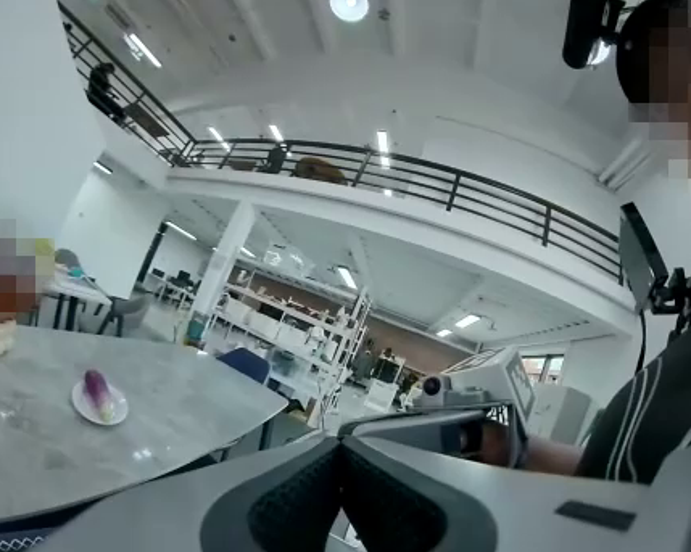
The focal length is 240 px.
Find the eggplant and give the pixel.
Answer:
(95, 385)

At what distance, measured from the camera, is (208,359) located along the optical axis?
3.395ft

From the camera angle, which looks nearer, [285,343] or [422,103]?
[285,343]

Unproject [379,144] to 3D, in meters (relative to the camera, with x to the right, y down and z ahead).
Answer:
(0.790, -3.102, 5.515)

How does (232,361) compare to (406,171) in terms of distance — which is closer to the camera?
(232,361)

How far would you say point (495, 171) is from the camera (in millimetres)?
3079

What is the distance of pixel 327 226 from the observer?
11.299 feet

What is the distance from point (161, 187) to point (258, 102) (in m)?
3.096

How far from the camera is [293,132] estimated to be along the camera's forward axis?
6.171 m

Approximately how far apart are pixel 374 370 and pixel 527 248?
150.25 inches

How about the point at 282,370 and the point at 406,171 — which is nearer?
the point at 282,370

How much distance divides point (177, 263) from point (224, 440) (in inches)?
258.44

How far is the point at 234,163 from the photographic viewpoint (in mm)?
4355

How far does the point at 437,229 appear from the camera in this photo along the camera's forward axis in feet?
9.269

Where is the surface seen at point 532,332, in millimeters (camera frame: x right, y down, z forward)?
(3825, 1009, 4224)

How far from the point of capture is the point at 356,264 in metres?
4.593

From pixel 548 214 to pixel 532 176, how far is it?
611mm

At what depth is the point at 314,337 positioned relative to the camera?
3.111 m
